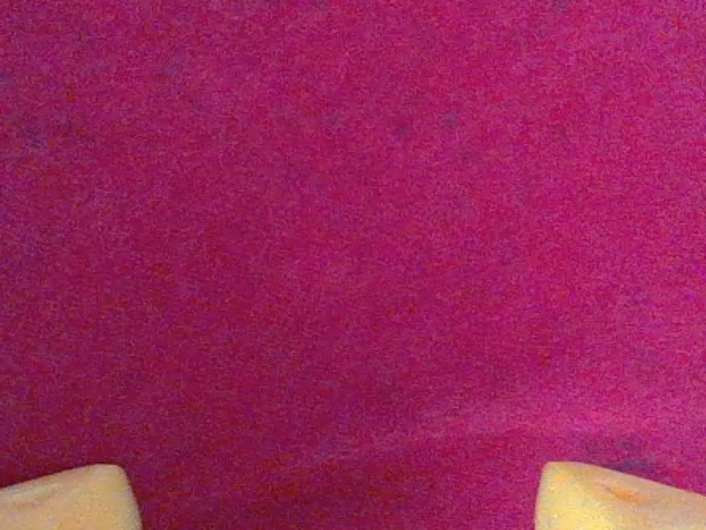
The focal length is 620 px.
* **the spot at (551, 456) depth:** 12 centimetres
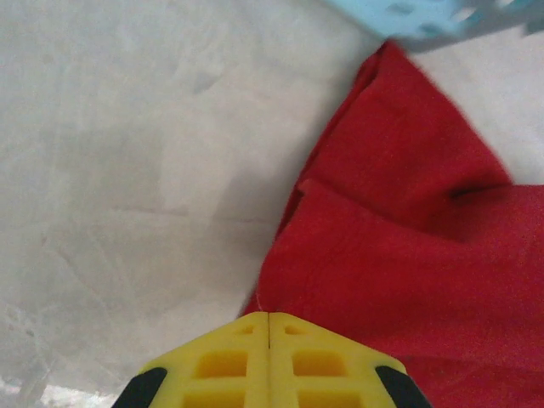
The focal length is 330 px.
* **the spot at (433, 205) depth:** 16 centimetres
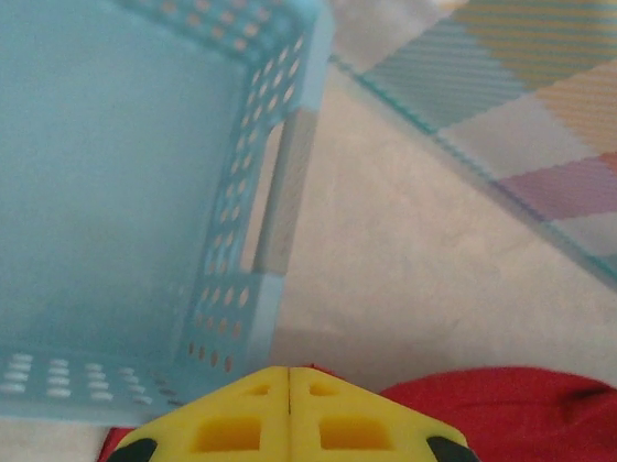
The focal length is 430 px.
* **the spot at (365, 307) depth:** 31 centimetres
